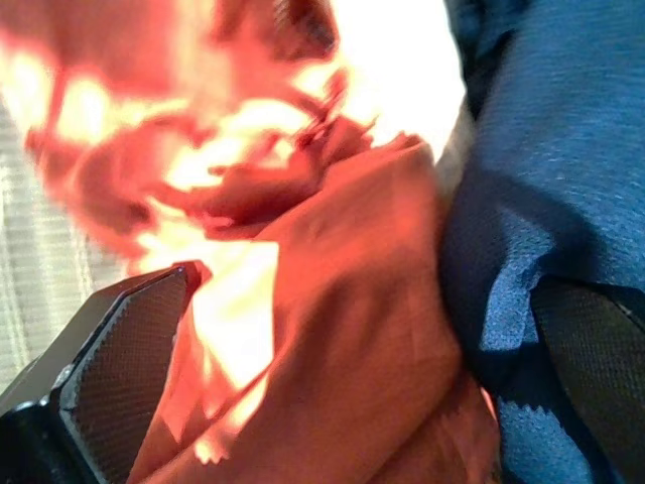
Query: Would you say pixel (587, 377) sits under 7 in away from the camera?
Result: Yes.
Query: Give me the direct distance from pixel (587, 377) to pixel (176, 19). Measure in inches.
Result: The distance is about 5.9 in.
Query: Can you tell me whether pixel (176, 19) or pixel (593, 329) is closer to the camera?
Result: Pixel (593, 329), I think.
